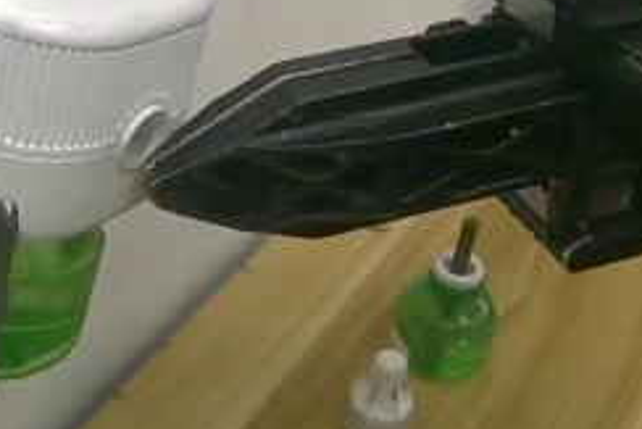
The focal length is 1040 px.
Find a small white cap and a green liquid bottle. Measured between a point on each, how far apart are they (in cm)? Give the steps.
Small white cap: pixel (382, 401), depth: about 38.0 cm
Green liquid bottle: pixel (448, 314), depth: about 40.9 cm
Difference in the image plane: about 4.0 cm
Depth difference = 40.9 - 38.0 = 2.9 cm
Total distance = sqrt(difference in the image plane^2 + depth difference^2) = sqrt(4.0^2 + 2.9^2) = 4.9 cm
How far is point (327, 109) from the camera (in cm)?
17.1
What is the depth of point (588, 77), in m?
0.180
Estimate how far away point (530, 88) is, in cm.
17.9
